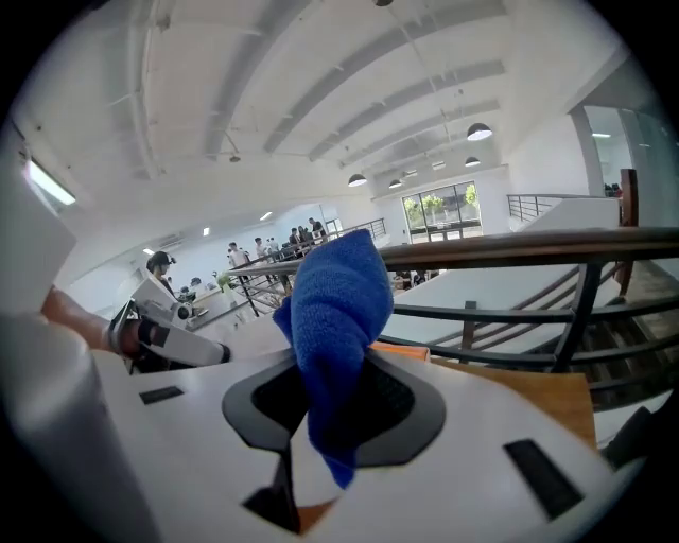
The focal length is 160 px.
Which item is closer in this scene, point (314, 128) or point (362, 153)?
point (314, 128)

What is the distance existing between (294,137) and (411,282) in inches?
232.37

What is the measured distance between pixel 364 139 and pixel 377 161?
187.3 centimetres

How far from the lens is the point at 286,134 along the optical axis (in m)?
2.98

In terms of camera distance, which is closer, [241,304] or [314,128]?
[241,304]

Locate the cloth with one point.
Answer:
[334,309]

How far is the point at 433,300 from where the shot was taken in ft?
6.17

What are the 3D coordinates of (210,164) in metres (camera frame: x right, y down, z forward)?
(-2.948, -2.392, 2.676)

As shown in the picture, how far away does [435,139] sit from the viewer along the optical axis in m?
3.98

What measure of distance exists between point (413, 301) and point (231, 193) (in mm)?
4410

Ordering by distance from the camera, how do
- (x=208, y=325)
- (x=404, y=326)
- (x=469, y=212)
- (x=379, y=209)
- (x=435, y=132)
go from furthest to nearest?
(x=379, y=209) > (x=469, y=212) > (x=435, y=132) > (x=404, y=326) > (x=208, y=325)

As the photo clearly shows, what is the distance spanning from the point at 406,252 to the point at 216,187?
434.7 cm

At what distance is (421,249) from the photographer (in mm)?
429

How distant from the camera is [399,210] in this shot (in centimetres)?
692.1

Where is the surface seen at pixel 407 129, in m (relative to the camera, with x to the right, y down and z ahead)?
(1.955, -4.006, 3.524)

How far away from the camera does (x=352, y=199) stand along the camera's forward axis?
6206 millimetres

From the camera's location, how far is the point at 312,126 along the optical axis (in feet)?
10.08

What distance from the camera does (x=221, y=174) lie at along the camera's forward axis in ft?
9.60
